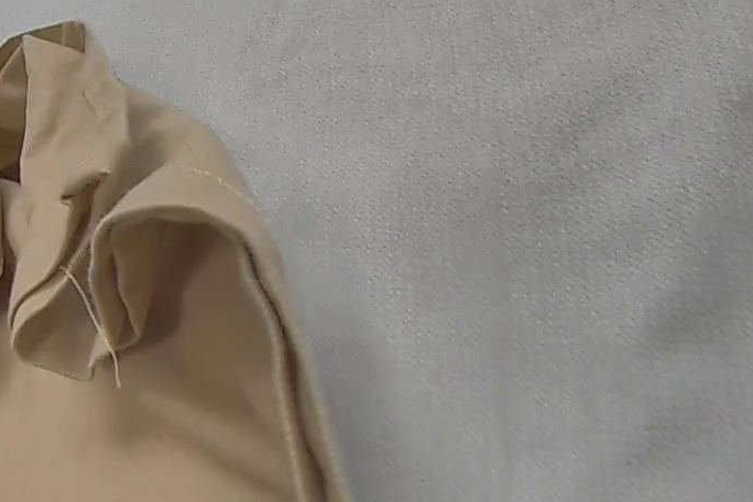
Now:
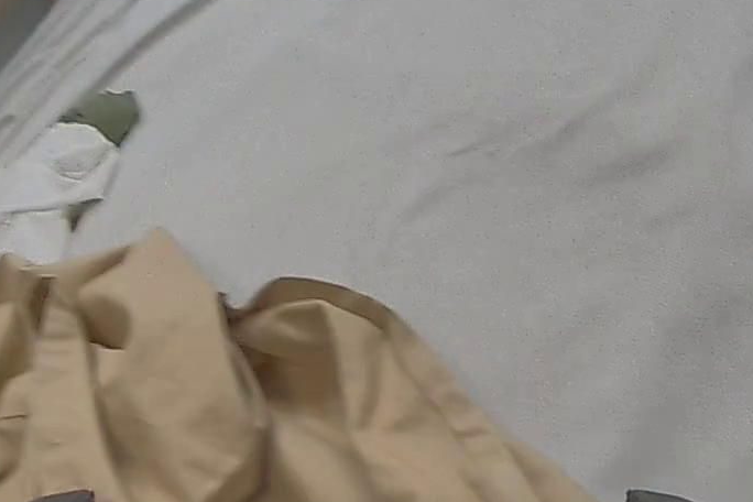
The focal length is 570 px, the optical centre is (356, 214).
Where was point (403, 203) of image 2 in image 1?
out of view
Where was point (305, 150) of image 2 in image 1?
out of view
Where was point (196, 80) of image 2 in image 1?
out of view
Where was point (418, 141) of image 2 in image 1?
out of view
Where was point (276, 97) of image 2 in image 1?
out of view
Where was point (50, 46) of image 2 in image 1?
out of view
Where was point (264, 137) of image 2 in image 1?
out of view
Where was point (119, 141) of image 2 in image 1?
out of view
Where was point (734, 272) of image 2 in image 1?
out of view
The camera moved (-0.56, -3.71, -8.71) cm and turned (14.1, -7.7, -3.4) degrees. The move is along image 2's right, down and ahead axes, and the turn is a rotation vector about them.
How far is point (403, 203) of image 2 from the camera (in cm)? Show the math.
In image 1: out of view, so can't triangulate
Depth ≈ 32.6 cm
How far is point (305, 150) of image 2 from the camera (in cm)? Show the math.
In image 1: out of view, so can't triangulate
Depth ≈ 40.2 cm
